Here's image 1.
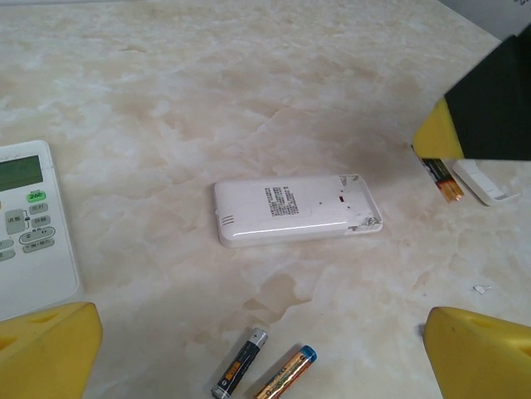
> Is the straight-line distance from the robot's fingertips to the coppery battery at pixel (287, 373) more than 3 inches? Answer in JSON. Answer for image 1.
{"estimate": true}
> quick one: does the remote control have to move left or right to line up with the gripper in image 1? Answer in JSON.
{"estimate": "left"}
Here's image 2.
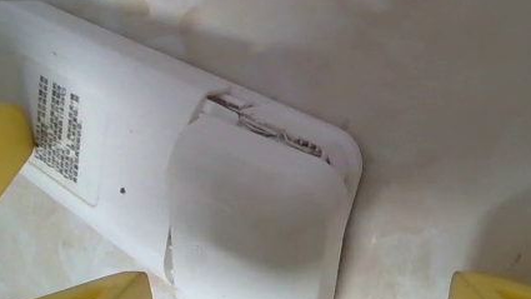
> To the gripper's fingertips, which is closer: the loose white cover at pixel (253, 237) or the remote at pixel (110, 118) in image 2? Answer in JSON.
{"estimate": "loose white cover"}
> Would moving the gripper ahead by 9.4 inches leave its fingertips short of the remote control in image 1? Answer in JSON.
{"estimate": false}
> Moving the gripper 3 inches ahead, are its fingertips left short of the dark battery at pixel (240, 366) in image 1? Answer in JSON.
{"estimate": false}
